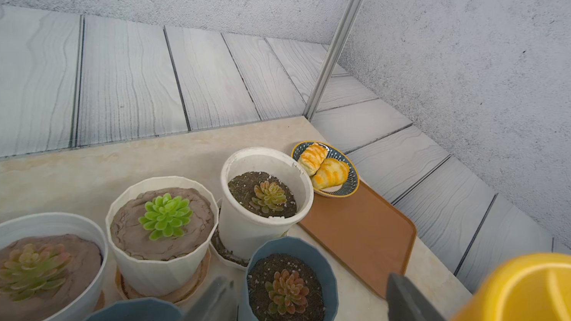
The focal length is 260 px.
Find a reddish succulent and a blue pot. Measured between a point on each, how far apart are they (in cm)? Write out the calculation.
Reddish succulent: at (288, 290), depth ≈ 36.2 cm
Blue pot: at (145, 312), depth ≈ 28.8 cm
Offset in the image plane ≈ 15.7 cm
Depth offset = 36.2 - 28.8 = 7.4 cm
Straight-line distance = √(offset in the image plane² + depth offset²) = √(15.7² + 7.4²) = 17.4 cm
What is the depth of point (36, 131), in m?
0.461
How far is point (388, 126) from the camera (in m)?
0.787
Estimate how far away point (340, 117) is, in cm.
90.3
